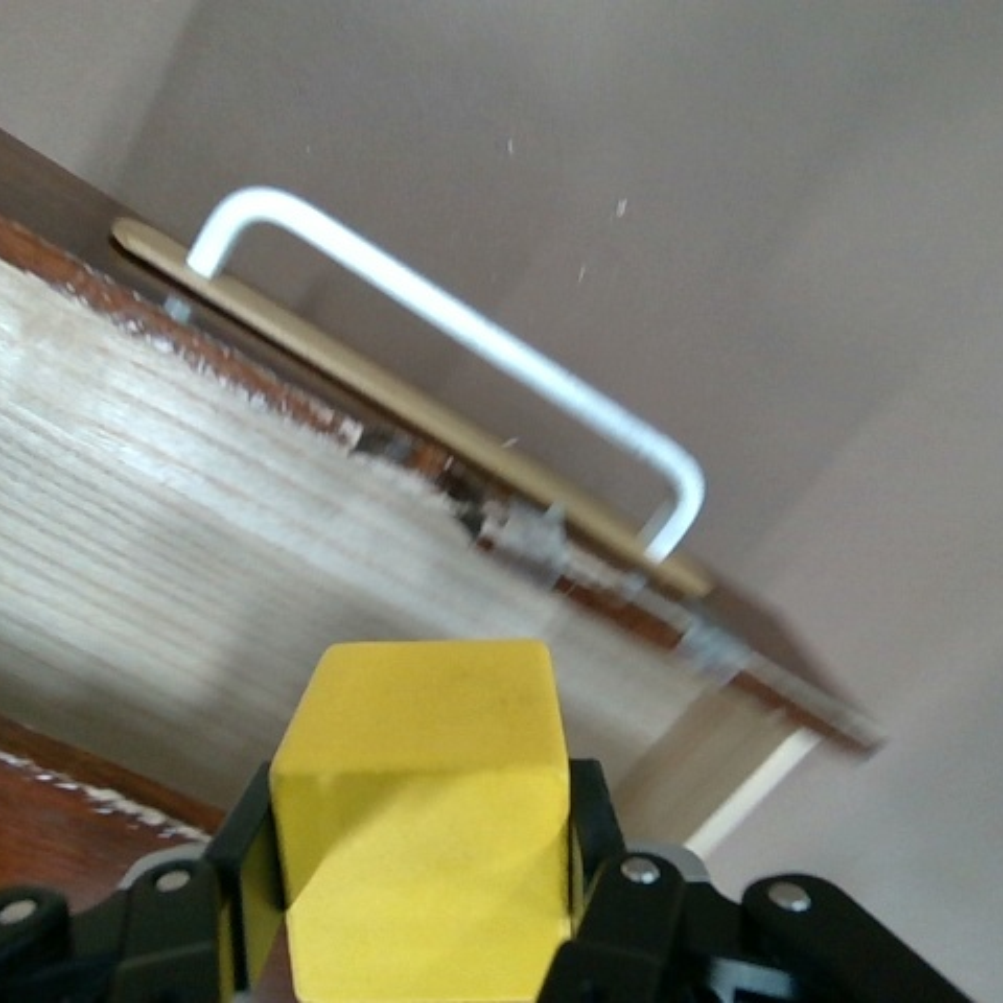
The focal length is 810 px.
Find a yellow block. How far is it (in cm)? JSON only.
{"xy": [423, 761], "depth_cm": 13.0}
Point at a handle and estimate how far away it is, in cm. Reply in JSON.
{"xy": [247, 207], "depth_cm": 21.1}
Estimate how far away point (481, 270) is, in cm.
36.6
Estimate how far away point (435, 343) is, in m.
0.38
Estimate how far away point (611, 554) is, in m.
0.23
